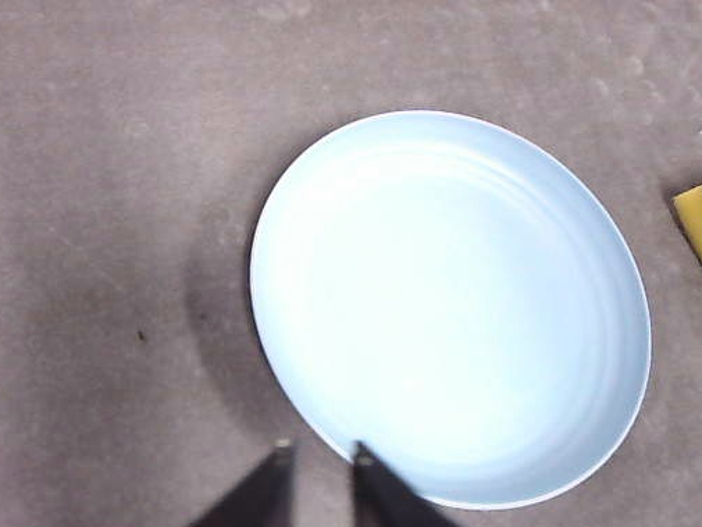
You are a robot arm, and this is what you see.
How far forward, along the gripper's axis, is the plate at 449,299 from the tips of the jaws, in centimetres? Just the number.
19.7
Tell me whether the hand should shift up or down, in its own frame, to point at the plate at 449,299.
down
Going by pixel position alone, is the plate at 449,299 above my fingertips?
yes
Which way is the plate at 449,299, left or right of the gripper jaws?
right
